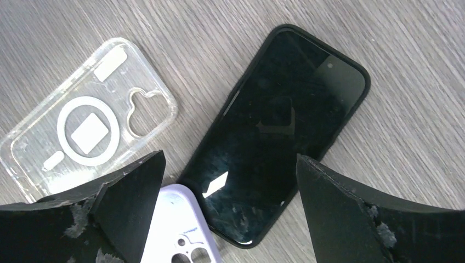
Is the black phone case at <284, 27> further left than the gripper is? Write 1 for yes and 0 for no. Answer: 0
Looking down the gripper's axis, how far ahead of the tips is the black phone case at <284, 27>? Tell me briefly. Answer: 7.3 centimeters more.
